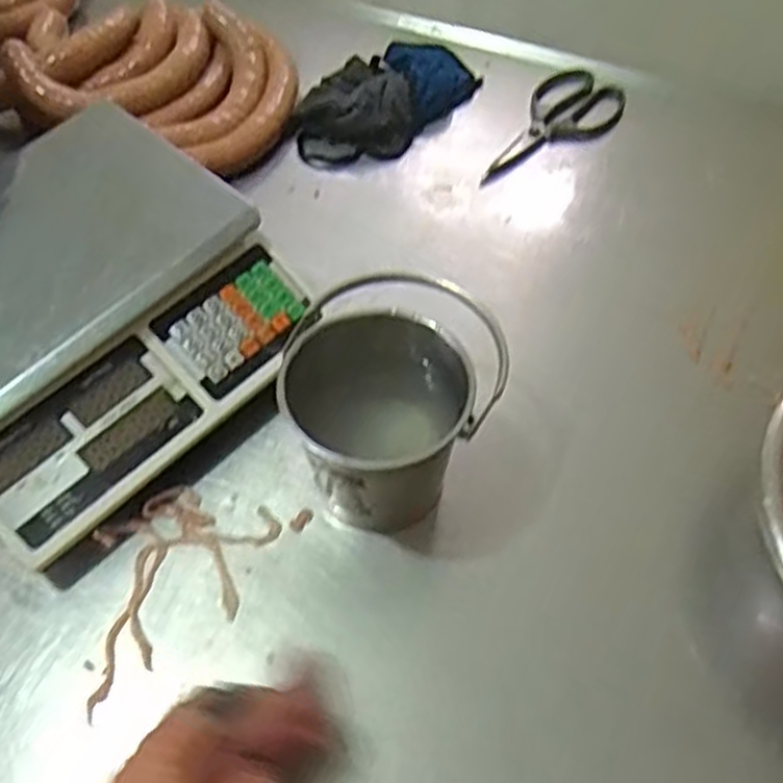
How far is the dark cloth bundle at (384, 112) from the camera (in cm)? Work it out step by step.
Edges: (304, 162), (445, 47)
Physical size ≈ 20.7 cm
Size in pixels = √((445 − 304)² + (162 − 47)²) = 182 px
Focal length ≈ 810 px
Depth = focal length × physical size / size in pixels = 810 × 20.7 / 182 = 92.1 cm
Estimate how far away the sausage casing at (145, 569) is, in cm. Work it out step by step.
Edges: (267, 507), (89, 723)
Physical size ≈ 22.3 cm
Size in pixels = √((267 − 89)² + (723 − 507)²) = 280 px
Depth = focal length × physical size / size in pixels = 810 × 22.3 / 280 = 64.5 cm
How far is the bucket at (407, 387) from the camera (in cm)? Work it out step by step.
Edges: (390, 271), (389, 534)
Physical size ≈ 20.8 cm
Size in pixels = √((390 − 389)² + (534 − 271)²) = 263 px
Depth = focal length × physical size / size in pixels = 810 × 20.8 / 263 = 64.1 cm
